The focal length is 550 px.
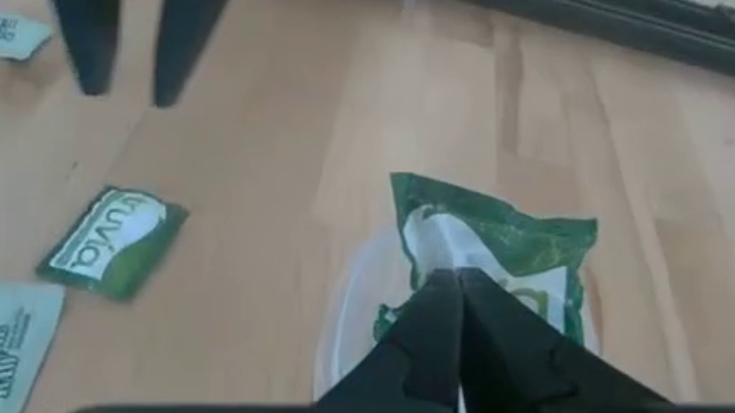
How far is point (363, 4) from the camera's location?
401mm

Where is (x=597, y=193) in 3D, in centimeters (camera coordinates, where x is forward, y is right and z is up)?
(31.2, 13.4, 0.8)

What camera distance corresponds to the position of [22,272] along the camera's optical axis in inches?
8.50

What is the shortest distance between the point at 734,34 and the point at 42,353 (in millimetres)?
542

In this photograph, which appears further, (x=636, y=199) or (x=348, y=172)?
(x=636, y=199)

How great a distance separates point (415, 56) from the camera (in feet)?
1.211

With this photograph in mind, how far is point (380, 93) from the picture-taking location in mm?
335

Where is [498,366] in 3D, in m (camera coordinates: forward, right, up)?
(0.070, 0.017, -0.021)

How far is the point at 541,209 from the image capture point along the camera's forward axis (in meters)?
0.294

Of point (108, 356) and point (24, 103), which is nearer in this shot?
point (108, 356)

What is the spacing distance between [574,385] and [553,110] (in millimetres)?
325

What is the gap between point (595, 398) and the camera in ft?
0.192

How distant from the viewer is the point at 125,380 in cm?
19.6

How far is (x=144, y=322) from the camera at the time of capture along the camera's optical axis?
0.211 metres

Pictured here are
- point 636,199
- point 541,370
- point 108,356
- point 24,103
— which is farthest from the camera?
point 636,199

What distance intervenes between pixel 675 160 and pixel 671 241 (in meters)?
0.079

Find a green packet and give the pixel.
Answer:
(509,245)

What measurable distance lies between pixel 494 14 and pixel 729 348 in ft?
0.962
